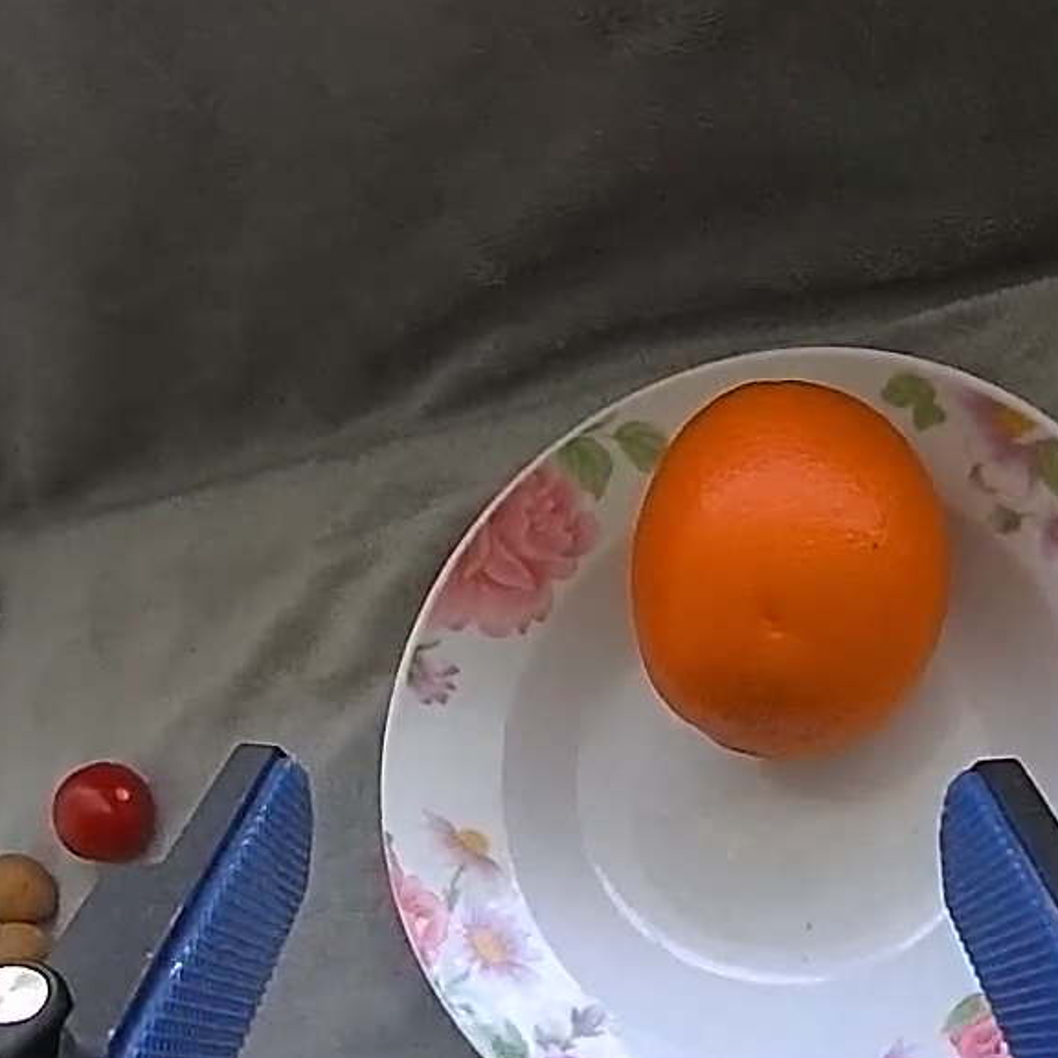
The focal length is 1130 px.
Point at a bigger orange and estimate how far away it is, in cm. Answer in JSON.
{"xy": [788, 551], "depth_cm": 20.5}
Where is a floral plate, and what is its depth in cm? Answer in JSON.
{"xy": [697, 948], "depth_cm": 23.4}
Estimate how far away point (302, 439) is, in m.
0.38
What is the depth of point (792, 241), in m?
0.29
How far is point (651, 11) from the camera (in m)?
0.23
